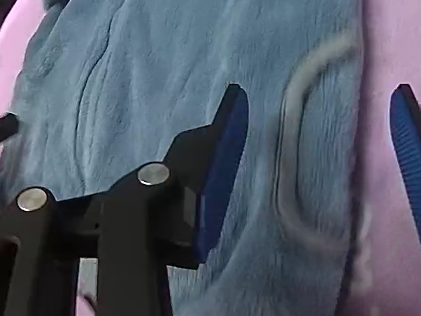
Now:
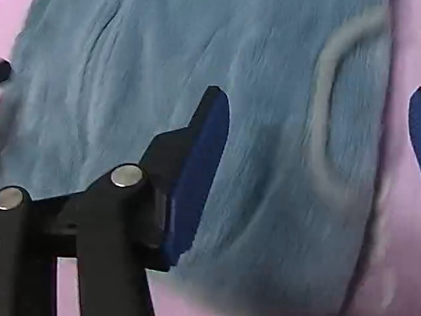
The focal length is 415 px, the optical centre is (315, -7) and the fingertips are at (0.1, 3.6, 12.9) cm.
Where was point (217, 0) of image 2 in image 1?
[196, 30]
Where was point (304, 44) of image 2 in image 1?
[274, 73]
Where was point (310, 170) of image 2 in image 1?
[285, 209]
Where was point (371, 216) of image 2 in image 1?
[351, 253]
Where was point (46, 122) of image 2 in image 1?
[47, 162]
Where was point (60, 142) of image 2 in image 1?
[60, 181]
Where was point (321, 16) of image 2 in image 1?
[289, 43]
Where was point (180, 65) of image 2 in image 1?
[164, 99]
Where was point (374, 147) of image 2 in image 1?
[348, 182]
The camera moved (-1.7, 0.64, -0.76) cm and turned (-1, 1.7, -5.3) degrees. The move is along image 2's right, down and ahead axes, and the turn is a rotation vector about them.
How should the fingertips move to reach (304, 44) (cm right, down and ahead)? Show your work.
Same point in image 1: (274, 73)
Lens distortion: small
Without the rotation = (274, 73) rotated by (1, -1.7, 5.3) degrees = (255, 61)
Shift in x = 255 - 304 = -49 px
Pixels from centre = 255 - 315 = -60 px
Depth = (focal length · move right - pixels from centre · move ahead) / shift = (415 · (-1.7) - (-60) · (-0.76)) / (-49) = (-705.5 - 45.6) / (-49) = -751.1 / (-49) = 15.3 cm
Right of the camera = (x - centre x) · depth / focal length = (304 - 315) · 15.3 / 415 = -0.4 cm
Down from the camera = (y - centre y) · depth / focal length = (44 - (-7)) · 15.3 / 415 = 1.9 cm
Offset = (right, down, depth) - fingertips = (-0.4, 1.9, 15.3) - (0.1, 3.6, 12.9) = (-0.5, -1.7, 2.4) cm
Is that point where the fingertips would close? no
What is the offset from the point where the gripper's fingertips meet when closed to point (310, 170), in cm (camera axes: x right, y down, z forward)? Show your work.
Same point in image 1: (285, 209)
Lens distortion: too large to triangulate
Depth by eye ≈ 12.4 cm
Right of the camera ≈ -0.2 cm
Down from the camera ≈ 5.7 cm
Offset = (right, down, depth) - fingertips = (-0.2, 5.7, 12.4) - (0.1, 3.6, 12.9) = (-0.3, 2.1, -0.5) cm
Is that point where the fingertips would close? no
